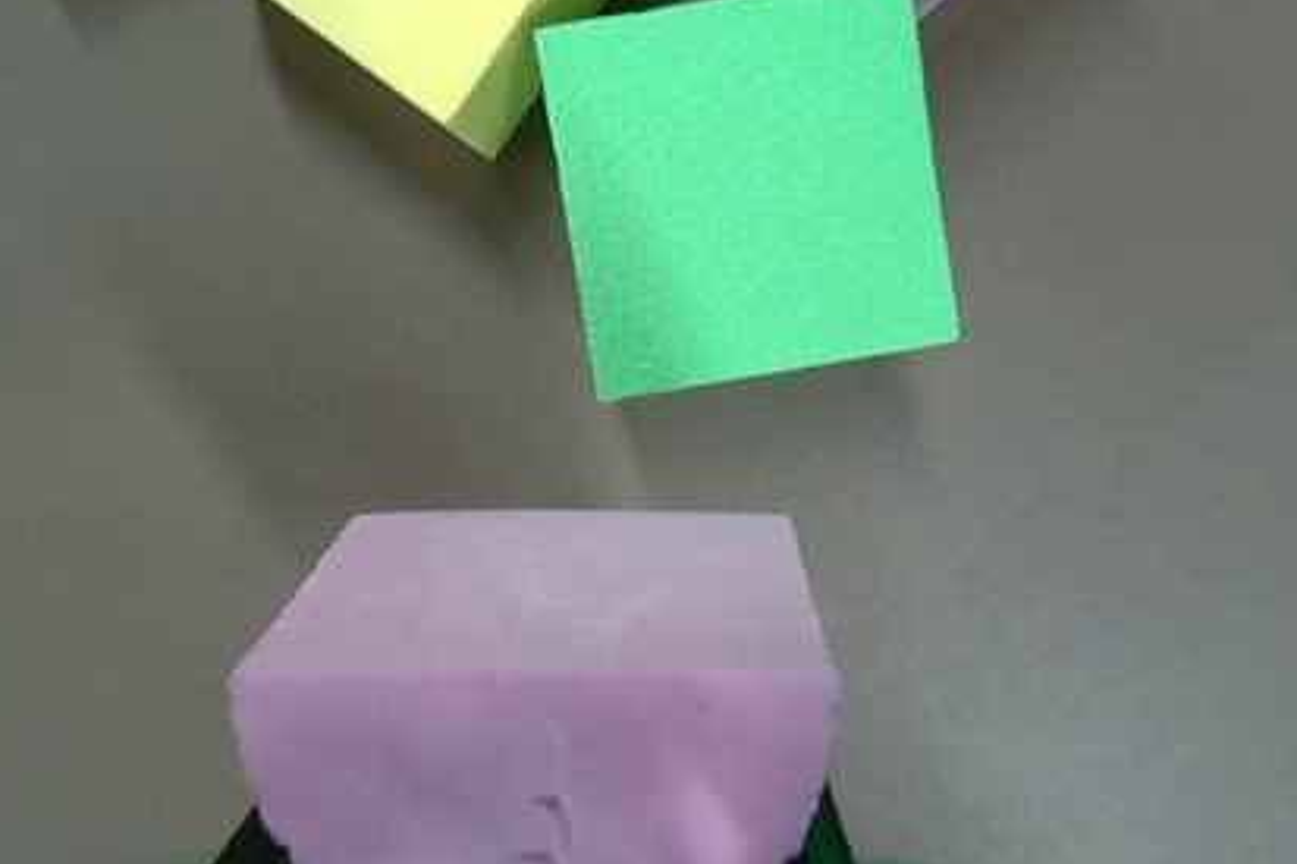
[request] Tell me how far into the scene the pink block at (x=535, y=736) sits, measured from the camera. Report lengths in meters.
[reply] 0.121 m
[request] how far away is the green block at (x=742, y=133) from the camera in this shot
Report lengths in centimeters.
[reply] 19.3 cm
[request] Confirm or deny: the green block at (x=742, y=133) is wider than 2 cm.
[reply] Yes
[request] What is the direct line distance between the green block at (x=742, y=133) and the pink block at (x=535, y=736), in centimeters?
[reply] 10.7 cm
